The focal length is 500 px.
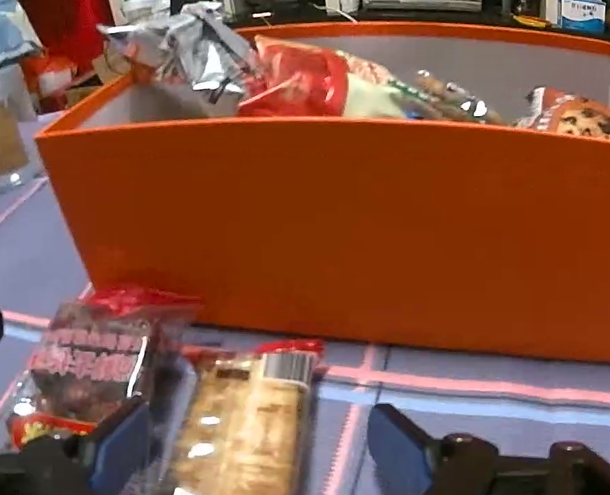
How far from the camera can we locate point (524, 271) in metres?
0.172

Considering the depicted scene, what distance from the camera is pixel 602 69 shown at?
0.262 m

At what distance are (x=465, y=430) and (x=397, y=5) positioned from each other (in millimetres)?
1470

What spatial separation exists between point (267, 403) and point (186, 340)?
7.2 centimetres

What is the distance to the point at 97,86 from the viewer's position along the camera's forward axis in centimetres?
143.5

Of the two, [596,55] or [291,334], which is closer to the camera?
[291,334]

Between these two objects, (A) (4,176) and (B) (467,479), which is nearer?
(B) (467,479)

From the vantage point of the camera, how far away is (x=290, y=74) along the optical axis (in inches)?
7.74

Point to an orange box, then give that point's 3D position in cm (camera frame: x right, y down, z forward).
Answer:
(377, 220), at (2.5, -1.0, 17.4)

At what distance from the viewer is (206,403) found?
15.9 centimetres

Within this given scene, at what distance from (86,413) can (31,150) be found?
0.320m

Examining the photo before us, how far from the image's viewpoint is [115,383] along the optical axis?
16.3 cm

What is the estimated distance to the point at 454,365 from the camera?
19.5 cm

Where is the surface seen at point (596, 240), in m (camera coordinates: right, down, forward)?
(0.104, -0.005, 0.157)

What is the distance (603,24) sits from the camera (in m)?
1.189

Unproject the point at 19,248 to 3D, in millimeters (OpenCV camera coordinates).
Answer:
(-197, -3, 307)

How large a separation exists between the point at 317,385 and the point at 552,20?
148.7cm
